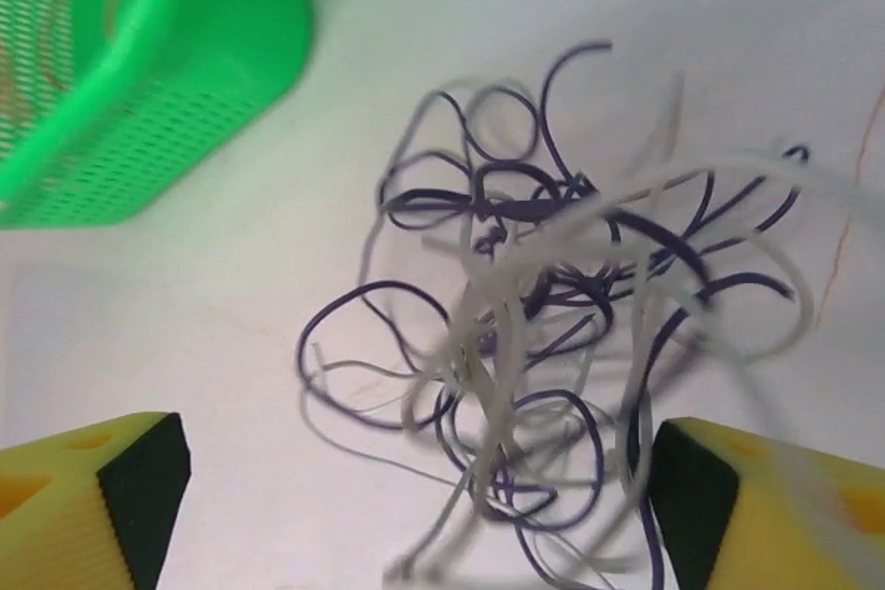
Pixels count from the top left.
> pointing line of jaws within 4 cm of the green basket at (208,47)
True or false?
False.
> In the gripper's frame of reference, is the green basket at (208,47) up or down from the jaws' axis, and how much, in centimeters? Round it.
up by 4
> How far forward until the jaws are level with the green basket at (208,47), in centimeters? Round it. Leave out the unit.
16
